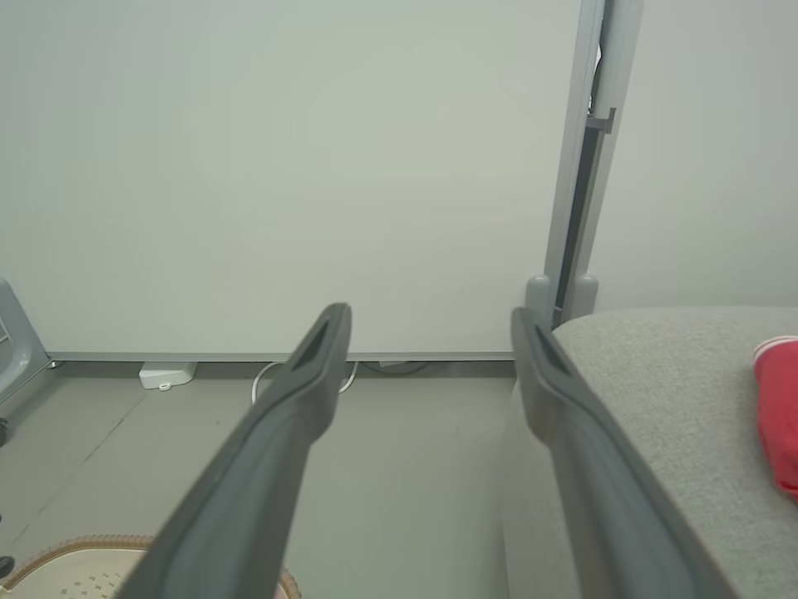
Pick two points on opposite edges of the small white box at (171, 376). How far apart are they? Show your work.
True size: about 9.9 cm
Edge pixels: (140, 376), (193, 376)
Size in the image = 193 - 140 = 53 px
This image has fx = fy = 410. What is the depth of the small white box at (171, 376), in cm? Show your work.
Depth = focal length * true size / size in the image = 410 * 9.9 / 53 = 76.6 cm
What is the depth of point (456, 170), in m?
0.601
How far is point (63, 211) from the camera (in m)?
0.627
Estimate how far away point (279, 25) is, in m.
0.509
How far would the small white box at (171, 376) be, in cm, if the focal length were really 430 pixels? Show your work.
Depth = focal length * true size / size in the image = 430 * 9.9 / 53 = 80.3 cm
